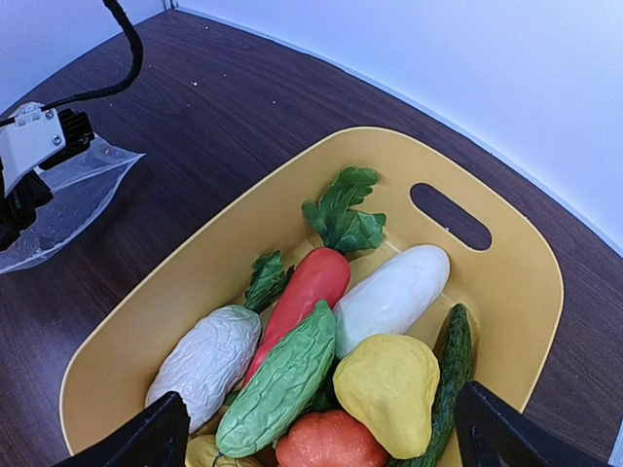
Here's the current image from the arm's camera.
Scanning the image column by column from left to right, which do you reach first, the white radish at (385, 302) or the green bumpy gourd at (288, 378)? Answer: the green bumpy gourd
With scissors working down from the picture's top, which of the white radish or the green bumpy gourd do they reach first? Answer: the white radish
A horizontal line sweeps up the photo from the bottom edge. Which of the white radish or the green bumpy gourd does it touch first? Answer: the green bumpy gourd
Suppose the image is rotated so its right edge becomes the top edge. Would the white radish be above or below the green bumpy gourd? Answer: above
